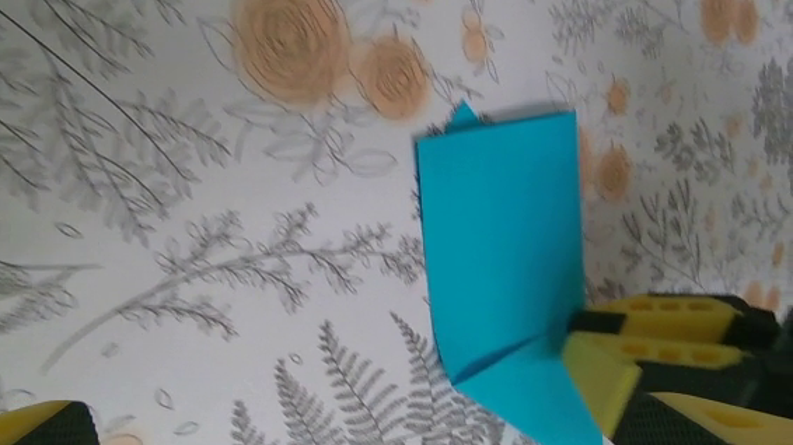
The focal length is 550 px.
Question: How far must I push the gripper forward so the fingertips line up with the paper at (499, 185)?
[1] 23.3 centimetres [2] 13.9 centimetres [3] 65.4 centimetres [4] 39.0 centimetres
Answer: [2]

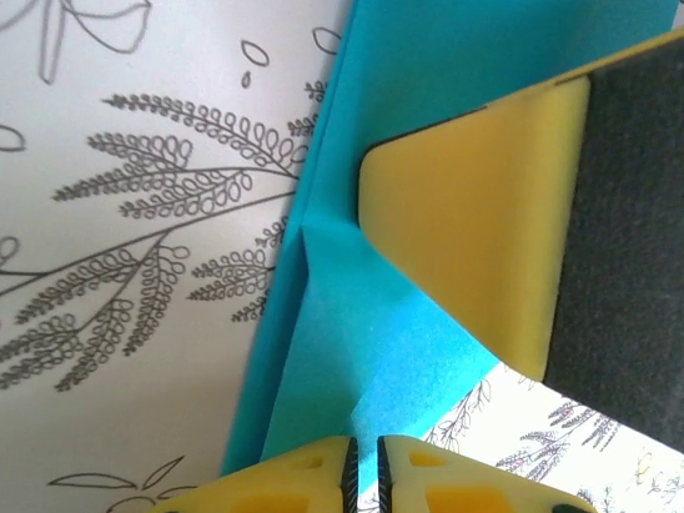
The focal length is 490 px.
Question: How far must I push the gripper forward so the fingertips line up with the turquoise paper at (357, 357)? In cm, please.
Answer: 0.8 centimetres

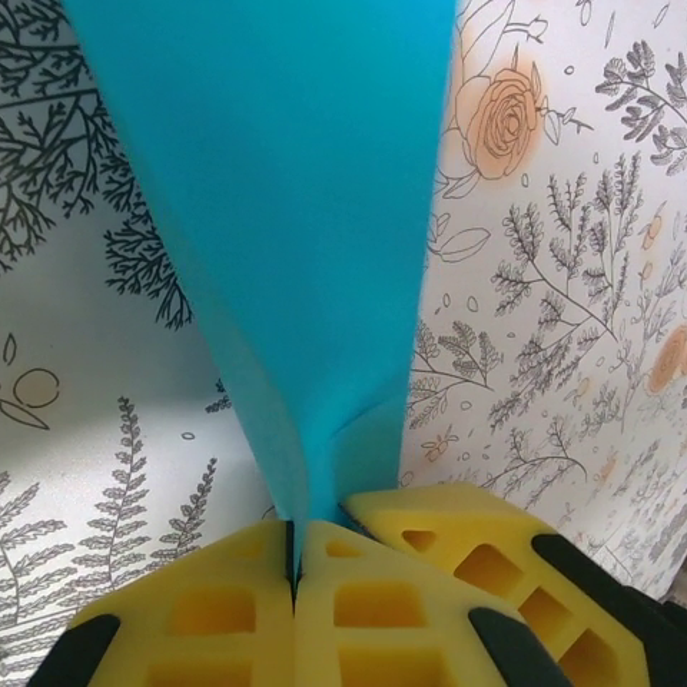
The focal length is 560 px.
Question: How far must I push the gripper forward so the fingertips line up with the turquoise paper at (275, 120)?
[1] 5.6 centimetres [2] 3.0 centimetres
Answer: [2]

